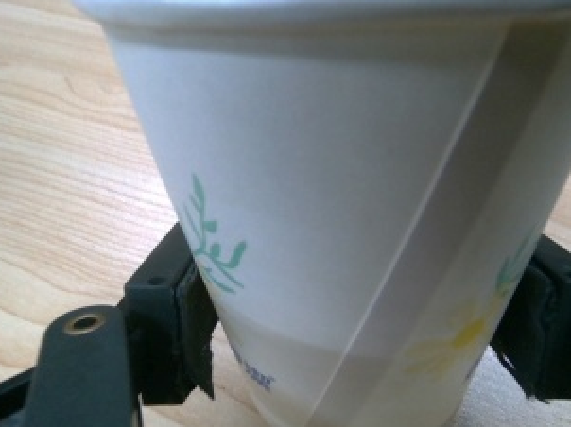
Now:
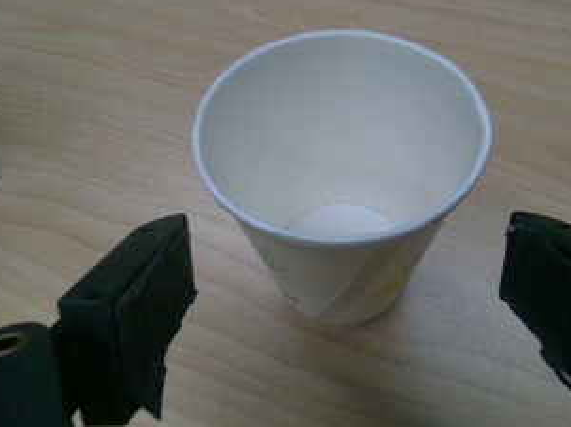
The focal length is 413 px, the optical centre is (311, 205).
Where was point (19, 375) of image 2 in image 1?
on the gripper
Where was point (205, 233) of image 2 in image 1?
hidden
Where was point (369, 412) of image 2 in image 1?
out of view
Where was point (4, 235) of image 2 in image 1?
out of view
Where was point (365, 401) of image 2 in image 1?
out of view
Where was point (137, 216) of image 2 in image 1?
[67, 311]
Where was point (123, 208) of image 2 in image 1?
[50, 300]
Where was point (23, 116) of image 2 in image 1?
out of view
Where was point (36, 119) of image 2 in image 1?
out of view
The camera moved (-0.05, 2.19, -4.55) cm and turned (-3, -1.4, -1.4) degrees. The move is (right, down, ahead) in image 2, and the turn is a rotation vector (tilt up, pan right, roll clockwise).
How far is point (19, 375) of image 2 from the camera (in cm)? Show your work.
Same point in image 1: it moves with the camera, so can't triangulate
Depth: about 5.4 cm
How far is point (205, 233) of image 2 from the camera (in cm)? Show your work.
Same point in image 1: hidden, so can't triangulate
Depth: about 18.1 cm
